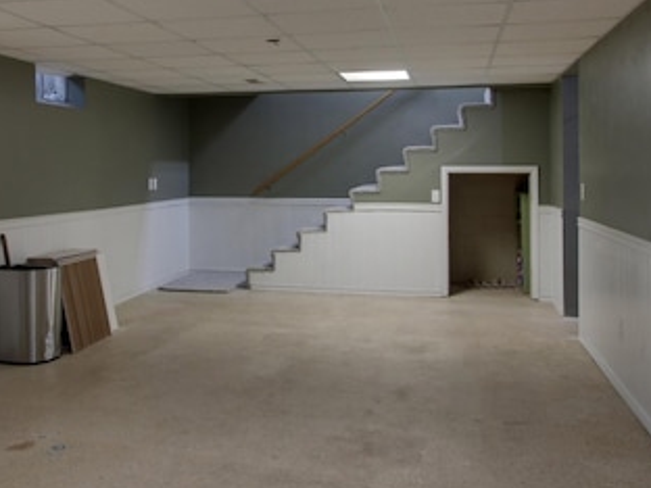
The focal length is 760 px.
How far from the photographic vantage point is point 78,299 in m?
5.89

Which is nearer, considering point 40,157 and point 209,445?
point 209,445

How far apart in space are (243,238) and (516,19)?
5820 millimetres

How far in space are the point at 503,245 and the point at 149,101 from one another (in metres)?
4.59

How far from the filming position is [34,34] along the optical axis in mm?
4550

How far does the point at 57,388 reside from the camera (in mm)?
4783

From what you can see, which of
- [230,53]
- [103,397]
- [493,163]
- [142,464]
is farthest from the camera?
[493,163]

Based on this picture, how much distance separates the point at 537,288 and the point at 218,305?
134 inches

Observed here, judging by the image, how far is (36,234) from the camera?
237 inches

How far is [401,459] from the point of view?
3.82 meters

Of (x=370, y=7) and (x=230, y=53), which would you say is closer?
(x=370, y=7)

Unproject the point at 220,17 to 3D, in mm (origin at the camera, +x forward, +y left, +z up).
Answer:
(4238, 605, 1302)

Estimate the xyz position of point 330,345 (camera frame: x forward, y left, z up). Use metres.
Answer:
(6.24, -0.02, -0.81)

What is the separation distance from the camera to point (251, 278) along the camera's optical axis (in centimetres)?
887

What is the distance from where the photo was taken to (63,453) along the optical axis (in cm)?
370

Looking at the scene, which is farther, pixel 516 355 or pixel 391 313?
pixel 391 313

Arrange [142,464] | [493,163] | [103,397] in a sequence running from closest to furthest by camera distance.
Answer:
[142,464] < [103,397] < [493,163]

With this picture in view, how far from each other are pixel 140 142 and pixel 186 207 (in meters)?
1.66

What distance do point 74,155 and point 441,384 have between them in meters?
3.79

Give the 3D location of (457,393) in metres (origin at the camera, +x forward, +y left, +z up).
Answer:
(5.00, -0.80, -0.93)

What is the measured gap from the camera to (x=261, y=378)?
5.18 m

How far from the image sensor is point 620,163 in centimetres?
488

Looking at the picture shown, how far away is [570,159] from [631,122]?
260 cm
